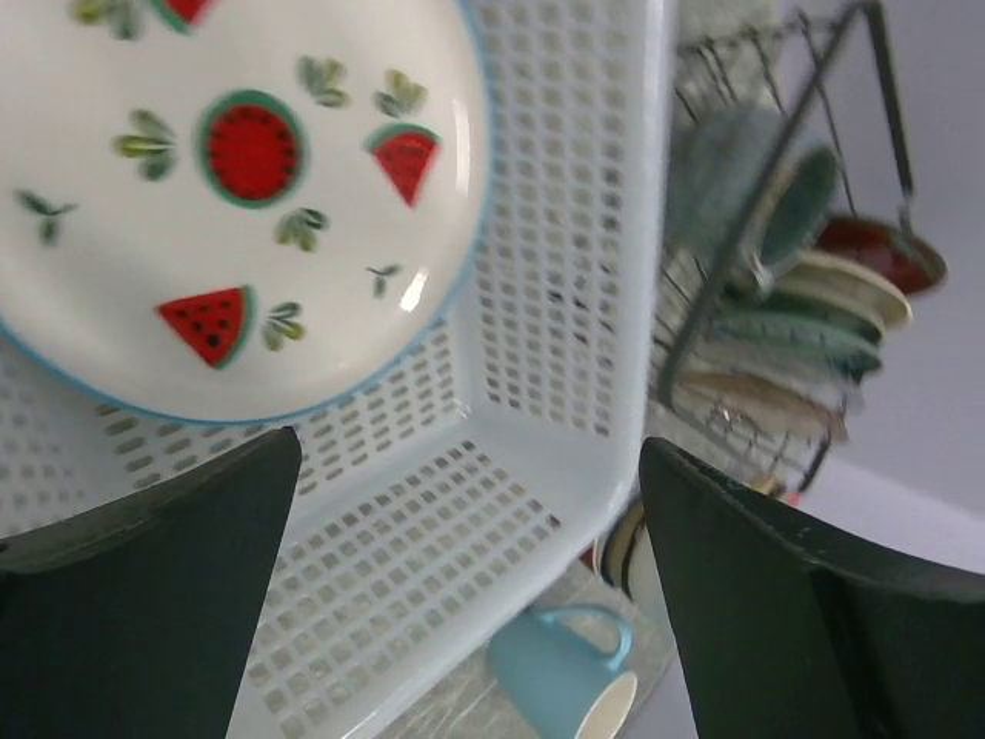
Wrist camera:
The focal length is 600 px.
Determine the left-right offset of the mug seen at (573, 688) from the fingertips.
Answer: 2.7 in to the right.
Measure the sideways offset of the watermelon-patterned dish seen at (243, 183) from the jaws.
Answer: 3.5 in to the left.
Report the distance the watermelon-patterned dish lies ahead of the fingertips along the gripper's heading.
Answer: ~4.6 in.
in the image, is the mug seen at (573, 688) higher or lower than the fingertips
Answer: Lower.
